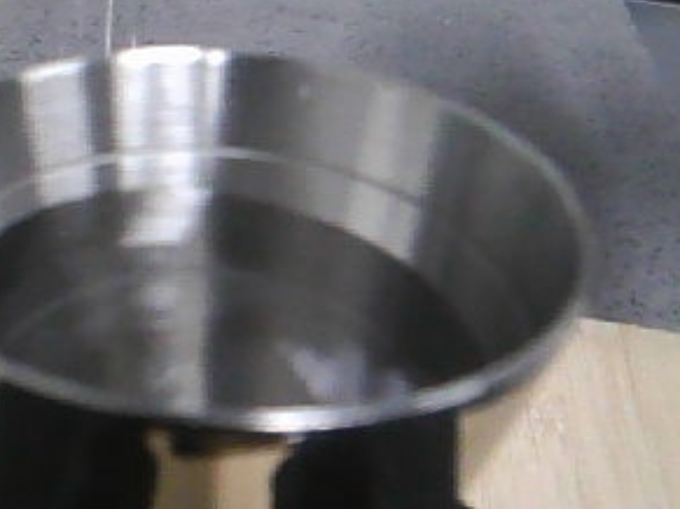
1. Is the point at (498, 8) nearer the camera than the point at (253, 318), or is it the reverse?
the point at (253, 318)
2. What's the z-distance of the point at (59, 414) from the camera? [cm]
6.1 centimeters
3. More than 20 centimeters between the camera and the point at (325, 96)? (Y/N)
N
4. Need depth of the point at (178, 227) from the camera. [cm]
10.1 centimeters
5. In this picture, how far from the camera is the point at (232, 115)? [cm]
10.2 centimeters
